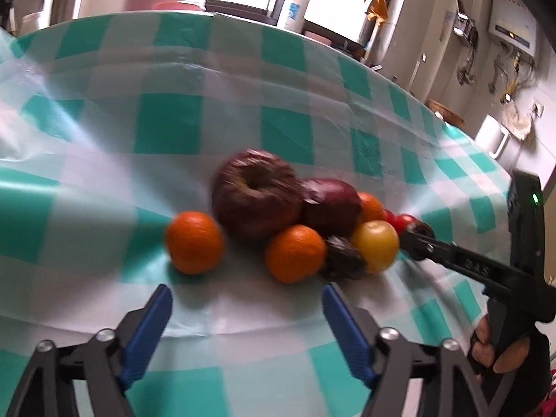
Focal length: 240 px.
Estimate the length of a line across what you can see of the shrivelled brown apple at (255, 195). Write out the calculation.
Actual size ≈ 6.0 cm
Edge pixels: (233, 157), (276, 233)
Apparent size = √((276 - 233)² + (233 - 157)²) = 87 px
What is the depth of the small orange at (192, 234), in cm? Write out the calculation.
Actual size ≈ 3.9 cm
Edge pixels: (185, 212), (204, 271)
Apparent size = √((204 - 185)² + (271 - 212)²) = 62 px
Distance from the camera = focal length · actual size / apparent size = 240 · 3.9 / 62 = 15.1 cm
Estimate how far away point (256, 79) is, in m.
0.20
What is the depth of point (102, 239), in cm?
12.4
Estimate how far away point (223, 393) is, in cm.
10.4
